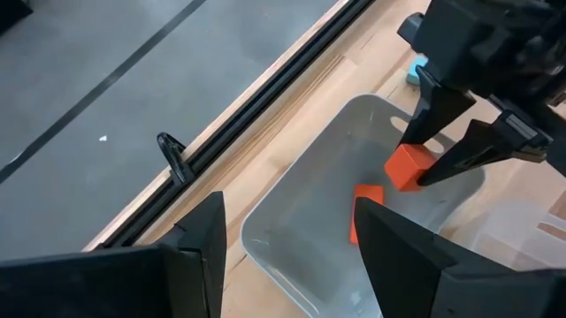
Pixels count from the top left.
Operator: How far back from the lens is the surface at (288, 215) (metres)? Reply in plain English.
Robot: Measured from the camera, the surface at (288, 215) is 0.333 metres away.
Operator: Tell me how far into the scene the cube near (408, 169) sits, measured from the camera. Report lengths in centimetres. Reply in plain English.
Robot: Seen from the camera, the cube near (408, 169) lies at a depth of 22.7 centimetres.
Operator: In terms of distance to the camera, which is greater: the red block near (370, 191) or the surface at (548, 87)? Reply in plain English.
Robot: Between the red block near (370, 191) and the surface at (548, 87), the object deeper in the scene is the red block near (370, 191).
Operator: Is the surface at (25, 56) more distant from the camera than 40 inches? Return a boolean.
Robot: true
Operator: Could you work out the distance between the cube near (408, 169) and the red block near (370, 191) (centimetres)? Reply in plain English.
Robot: The red block near (370, 191) lies at a distance from the cube near (408, 169) of about 7.7 centimetres.
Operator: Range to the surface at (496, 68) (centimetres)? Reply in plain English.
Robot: Along the camera's viewing axis, the surface at (496, 68) is 16.1 centimetres out.
